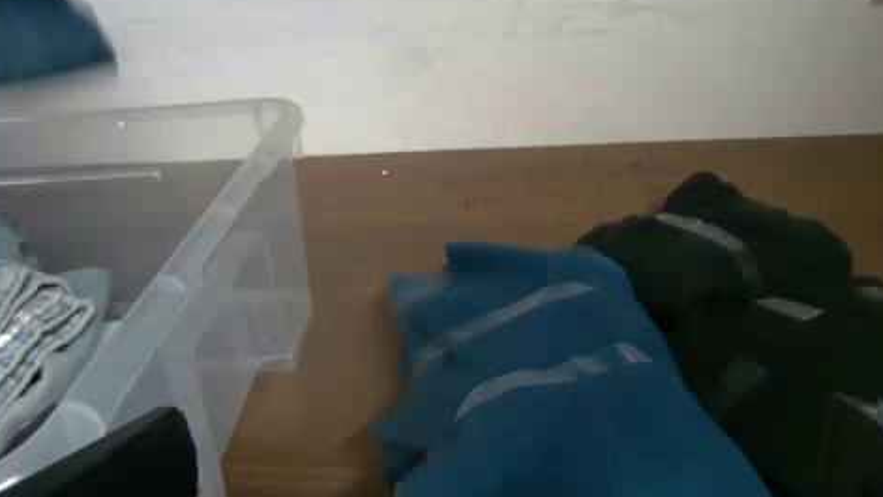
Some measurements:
The blue garment at x=559, y=456 lies to the gripper's right.
Depth-wise, along the approach, the blue garment at x=559, y=456 lies in front of the fingers by 7.7 cm.
